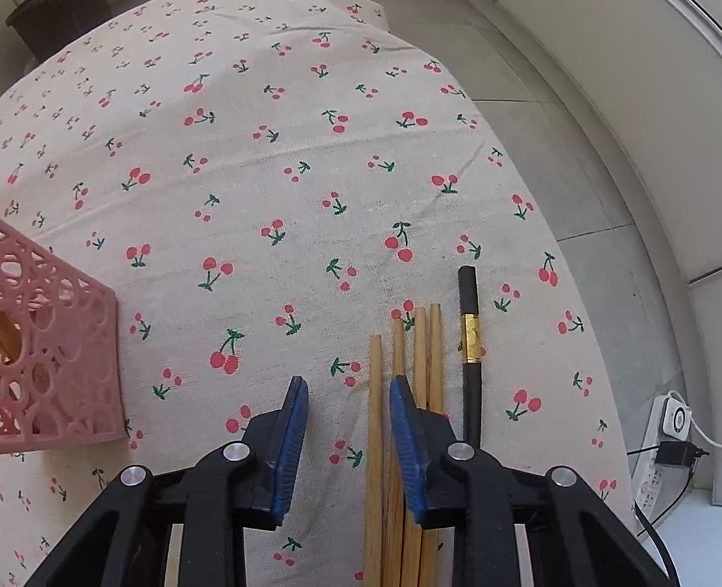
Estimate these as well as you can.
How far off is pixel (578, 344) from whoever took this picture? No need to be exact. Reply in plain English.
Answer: That's 0.14 meters.
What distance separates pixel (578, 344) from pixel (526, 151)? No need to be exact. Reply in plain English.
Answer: About 0.50 meters apart.
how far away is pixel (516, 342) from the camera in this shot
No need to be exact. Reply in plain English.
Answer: Somewhere near 0.14 meters.
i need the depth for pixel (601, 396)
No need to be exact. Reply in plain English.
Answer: Pixel (601, 396) sits about 0.14 meters away.
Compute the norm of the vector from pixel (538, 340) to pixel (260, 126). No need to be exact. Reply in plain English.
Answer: About 0.17 meters.
